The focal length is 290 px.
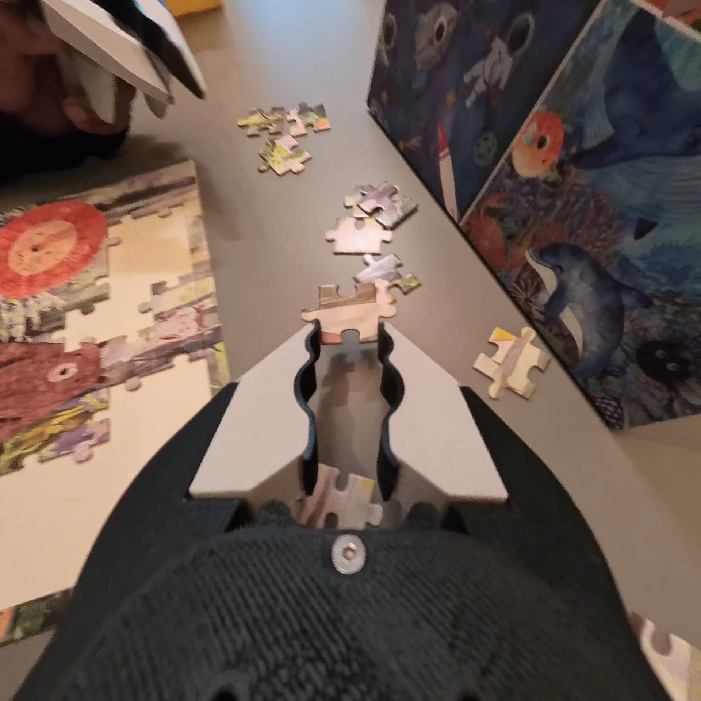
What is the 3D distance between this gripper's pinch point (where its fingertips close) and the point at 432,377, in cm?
6.6

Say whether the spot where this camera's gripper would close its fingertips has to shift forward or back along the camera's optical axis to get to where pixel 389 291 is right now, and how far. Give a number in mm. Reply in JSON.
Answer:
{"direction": "forward", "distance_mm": 44}

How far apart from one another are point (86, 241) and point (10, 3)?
0.128 m

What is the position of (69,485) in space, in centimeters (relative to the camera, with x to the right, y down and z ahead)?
(-16.1, 7.7, 16.8)

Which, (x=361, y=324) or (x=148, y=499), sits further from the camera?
(x=361, y=324)

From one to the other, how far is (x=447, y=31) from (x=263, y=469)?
0.248 meters

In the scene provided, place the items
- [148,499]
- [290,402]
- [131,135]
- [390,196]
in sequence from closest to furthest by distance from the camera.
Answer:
[148,499] → [290,402] → [390,196] → [131,135]

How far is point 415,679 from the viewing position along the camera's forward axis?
0.124 ft

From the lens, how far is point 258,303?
20.0cm

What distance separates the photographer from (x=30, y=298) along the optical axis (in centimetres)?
21.5

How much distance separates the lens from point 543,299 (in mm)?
167

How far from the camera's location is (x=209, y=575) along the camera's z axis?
0.155 ft

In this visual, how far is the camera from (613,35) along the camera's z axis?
113mm

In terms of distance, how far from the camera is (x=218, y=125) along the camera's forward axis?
0.265 meters

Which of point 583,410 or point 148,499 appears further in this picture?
point 583,410

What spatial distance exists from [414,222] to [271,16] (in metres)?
0.320

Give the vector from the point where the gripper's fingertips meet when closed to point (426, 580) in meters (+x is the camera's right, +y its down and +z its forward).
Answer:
(0.012, 0.051, -0.106)

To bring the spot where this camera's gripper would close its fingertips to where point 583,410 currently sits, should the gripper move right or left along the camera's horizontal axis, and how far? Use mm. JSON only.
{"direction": "right", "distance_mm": 128}

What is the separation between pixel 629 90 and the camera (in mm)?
113

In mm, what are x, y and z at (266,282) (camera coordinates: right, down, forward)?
(-59, -48, 206)

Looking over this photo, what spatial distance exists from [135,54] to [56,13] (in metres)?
0.036

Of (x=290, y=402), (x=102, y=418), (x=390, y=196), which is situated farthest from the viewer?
(x=390, y=196)

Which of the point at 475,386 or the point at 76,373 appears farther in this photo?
the point at 76,373

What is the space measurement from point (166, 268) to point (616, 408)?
0.962 feet

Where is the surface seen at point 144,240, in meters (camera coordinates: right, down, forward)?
(-0.159, -0.085, 0.227)

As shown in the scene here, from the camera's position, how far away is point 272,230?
221 mm
